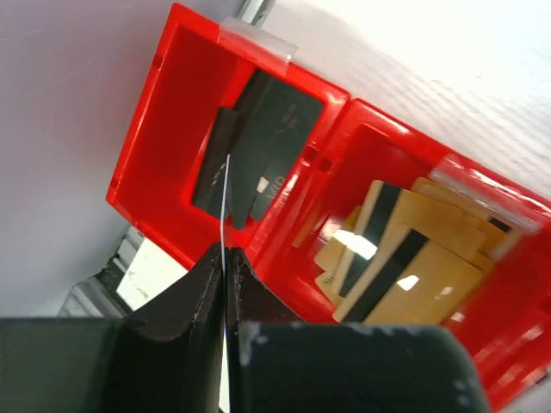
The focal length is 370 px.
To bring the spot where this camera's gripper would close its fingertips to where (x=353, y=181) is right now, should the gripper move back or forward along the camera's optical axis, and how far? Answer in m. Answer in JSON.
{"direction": "forward", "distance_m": 0.105}

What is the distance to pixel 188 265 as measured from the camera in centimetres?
28.0

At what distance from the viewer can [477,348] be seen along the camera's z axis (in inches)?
7.09

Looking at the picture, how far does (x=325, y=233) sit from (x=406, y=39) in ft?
0.444

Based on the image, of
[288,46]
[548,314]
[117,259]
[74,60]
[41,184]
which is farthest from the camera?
[117,259]

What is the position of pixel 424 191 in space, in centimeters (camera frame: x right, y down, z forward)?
(9.1, -0.9, 24.0)

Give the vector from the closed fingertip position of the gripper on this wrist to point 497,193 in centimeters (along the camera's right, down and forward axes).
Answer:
(11.0, -2.4, 1.3)

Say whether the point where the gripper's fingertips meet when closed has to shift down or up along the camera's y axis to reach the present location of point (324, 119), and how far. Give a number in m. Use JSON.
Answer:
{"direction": "up", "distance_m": 0.062}

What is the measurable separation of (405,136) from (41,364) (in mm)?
168

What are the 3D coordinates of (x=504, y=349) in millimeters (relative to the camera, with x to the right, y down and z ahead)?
(99, 62, 170)

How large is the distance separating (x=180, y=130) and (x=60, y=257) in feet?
0.627

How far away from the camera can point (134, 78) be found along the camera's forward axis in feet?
0.868

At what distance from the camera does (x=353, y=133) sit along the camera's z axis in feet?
0.595

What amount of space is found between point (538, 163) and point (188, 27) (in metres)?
0.213

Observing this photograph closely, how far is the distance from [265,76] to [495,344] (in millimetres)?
213

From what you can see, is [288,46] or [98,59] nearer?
[288,46]

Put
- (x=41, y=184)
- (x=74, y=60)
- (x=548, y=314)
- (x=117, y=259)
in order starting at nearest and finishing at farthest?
(x=548, y=314) < (x=74, y=60) < (x=41, y=184) < (x=117, y=259)

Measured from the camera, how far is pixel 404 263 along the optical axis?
0.247m

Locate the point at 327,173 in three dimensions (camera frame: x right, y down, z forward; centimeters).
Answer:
(2.5, -1.6, 18.9)

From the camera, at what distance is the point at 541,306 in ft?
0.532

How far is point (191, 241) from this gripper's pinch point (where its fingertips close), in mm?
158

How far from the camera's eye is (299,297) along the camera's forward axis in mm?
292

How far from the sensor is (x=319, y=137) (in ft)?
0.621

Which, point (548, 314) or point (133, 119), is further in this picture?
point (133, 119)

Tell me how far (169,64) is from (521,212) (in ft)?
0.648

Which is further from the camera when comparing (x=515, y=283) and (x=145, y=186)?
(x=145, y=186)

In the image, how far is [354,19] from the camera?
0.822ft
